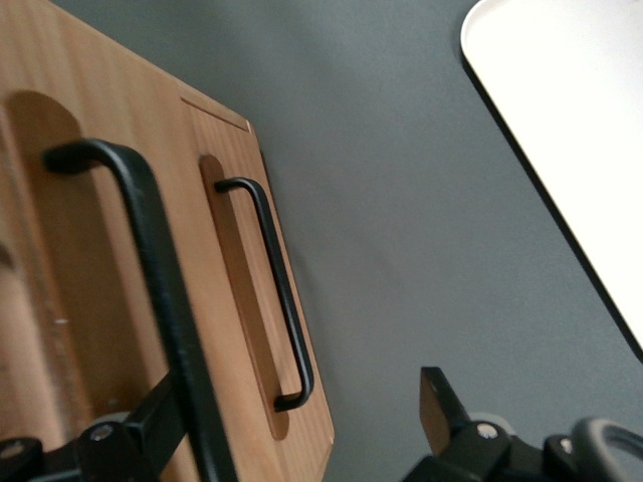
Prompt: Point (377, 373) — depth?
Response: Depth: 39.4cm.

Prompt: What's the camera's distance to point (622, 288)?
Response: Roughly 34.0cm.

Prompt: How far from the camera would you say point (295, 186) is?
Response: Looks like 39.5cm.

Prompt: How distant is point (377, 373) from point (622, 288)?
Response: Roughly 23.6cm in a straight line.

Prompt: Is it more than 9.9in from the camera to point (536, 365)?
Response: yes

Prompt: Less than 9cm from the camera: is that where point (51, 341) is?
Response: no

